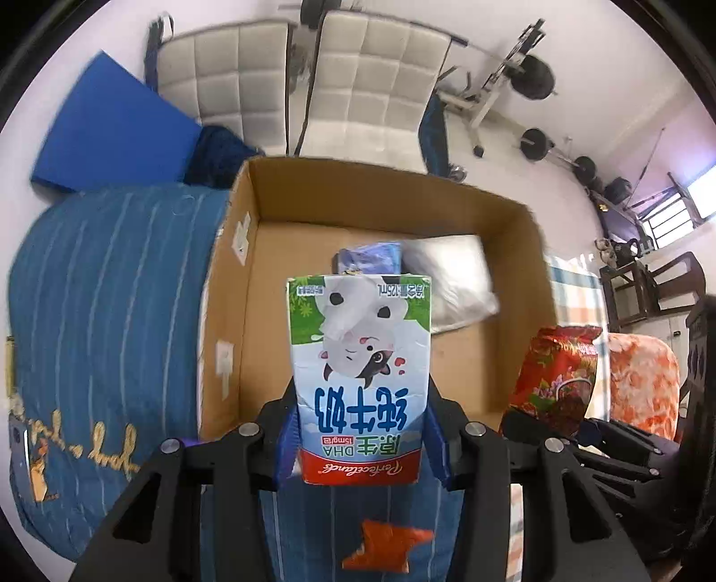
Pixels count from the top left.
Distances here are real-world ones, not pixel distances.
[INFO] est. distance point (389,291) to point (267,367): 22.5 cm.
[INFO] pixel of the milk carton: (360,376)
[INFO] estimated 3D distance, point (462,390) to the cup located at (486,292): Not found.
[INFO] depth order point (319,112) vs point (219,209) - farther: Point (319,112).
